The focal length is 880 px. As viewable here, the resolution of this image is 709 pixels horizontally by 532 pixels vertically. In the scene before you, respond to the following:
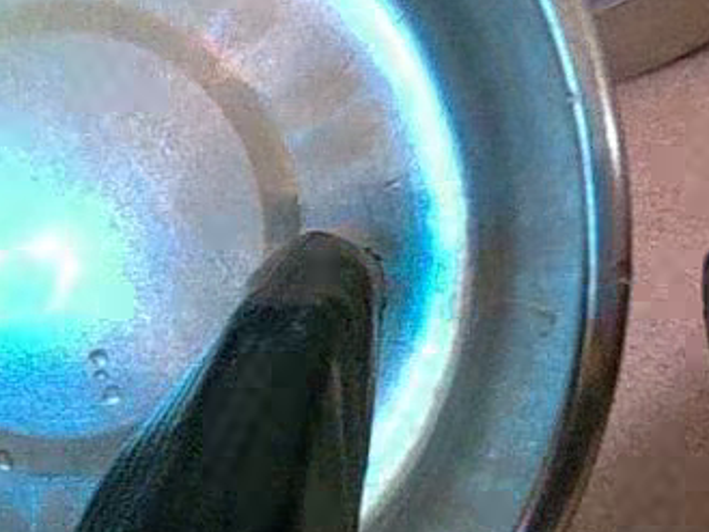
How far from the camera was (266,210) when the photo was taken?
0.134 meters

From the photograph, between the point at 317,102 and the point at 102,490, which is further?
the point at 317,102

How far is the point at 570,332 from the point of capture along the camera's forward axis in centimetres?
9.8

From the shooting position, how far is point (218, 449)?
0.219 ft

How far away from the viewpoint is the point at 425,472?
12.2 centimetres

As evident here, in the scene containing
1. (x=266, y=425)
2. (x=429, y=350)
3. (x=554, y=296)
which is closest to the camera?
(x=266, y=425)

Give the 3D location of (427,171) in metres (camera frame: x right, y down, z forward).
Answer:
(0.011, -0.014, 0.126)

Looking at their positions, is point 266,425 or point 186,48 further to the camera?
point 186,48

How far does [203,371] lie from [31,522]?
8.1 cm

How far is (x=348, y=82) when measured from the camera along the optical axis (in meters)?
0.128

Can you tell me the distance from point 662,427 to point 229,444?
8.5 cm

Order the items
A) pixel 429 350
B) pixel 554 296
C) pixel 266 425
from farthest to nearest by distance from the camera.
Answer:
pixel 429 350, pixel 554 296, pixel 266 425

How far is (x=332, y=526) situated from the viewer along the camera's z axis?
0.239 ft

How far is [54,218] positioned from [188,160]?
0.022m

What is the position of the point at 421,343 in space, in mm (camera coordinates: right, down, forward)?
(10, 11, 128)

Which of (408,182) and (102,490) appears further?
(408,182)

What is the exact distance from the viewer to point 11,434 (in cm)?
14.2

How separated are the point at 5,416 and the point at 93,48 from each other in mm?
58

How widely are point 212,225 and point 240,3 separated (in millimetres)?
34

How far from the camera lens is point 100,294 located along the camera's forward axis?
13.8 centimetres

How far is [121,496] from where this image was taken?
6.7 centimetres

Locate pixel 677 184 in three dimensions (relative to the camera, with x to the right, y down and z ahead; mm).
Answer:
(66, -17, 171)

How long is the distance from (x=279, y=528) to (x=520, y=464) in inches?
1.97
